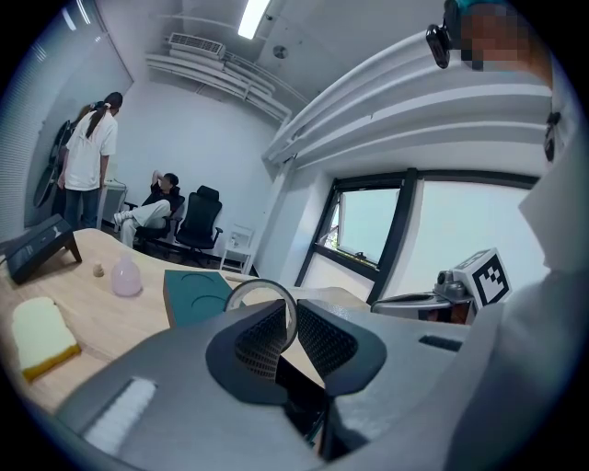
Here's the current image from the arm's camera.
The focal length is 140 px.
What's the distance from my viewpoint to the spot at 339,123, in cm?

roughly 99.4 cm

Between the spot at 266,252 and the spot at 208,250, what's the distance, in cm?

roughly 102.5 cm

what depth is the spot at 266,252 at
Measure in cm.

roughly 220.0 cm

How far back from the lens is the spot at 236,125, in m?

roughly 1.962 m

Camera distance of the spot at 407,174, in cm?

roughly 90.7 cm

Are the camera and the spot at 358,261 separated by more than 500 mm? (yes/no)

yes

